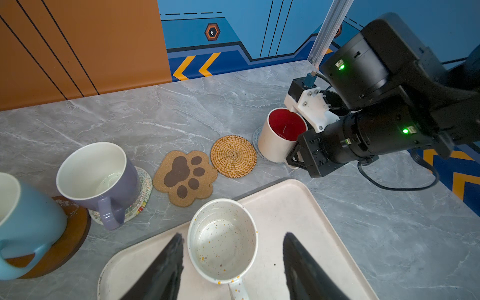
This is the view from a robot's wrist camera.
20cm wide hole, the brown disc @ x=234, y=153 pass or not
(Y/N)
Y
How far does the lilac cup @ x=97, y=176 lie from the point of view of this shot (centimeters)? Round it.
The lilac cup @ x=97, y=176 appears at a camera distance of 30cm.
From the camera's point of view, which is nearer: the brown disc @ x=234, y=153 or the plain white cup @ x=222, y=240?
Of the two, the brown disc @ x=234, y=153 and the plain white cup @ x=222, y=240, the one nearest the camera is the plain white cup.
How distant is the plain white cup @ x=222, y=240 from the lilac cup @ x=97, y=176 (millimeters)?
From the lilac cup @ x=97, y=176 to the plain white cup @ x=222, y=240 it is 247mm.
